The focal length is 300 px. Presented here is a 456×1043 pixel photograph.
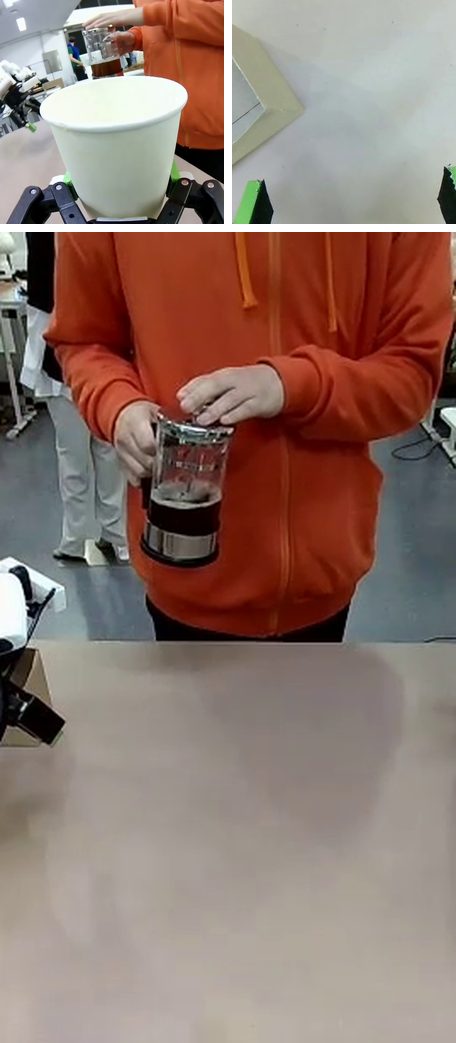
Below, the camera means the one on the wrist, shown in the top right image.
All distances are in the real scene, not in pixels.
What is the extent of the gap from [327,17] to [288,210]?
16.9 cm

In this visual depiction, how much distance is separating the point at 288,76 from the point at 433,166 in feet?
0.46

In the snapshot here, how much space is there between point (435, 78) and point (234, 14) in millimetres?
190

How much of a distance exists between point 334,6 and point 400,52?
0.227 ft

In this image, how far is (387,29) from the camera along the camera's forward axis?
0.24 meters

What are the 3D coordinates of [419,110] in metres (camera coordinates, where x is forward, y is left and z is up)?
(0.234, -0.060, 0.002)

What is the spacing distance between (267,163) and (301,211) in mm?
51

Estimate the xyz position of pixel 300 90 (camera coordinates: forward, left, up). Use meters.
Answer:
(0.247, 0.036, 0.018)

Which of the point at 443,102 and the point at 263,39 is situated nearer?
the point at 443,102

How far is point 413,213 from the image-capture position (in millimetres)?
231

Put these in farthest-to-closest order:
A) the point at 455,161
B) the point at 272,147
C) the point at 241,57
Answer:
the point at 272,147
the point at 455,161
the point at 241,57

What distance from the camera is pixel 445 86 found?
0.759 feet

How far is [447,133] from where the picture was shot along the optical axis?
23.0 cm

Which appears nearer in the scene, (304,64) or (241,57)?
(241,57)

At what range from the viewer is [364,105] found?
24.0 cm

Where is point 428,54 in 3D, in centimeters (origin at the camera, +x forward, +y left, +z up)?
(23.4, -6.9, 4.7)

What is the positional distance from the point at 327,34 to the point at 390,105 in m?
0.08

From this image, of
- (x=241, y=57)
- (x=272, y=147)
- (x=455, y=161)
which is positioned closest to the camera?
(x=241, y=57)

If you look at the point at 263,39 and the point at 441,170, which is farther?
the point at 263,39

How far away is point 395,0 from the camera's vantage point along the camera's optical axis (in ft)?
0.79

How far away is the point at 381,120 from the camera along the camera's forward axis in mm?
237

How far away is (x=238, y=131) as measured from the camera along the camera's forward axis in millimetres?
252

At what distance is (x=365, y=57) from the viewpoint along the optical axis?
0.791 feet
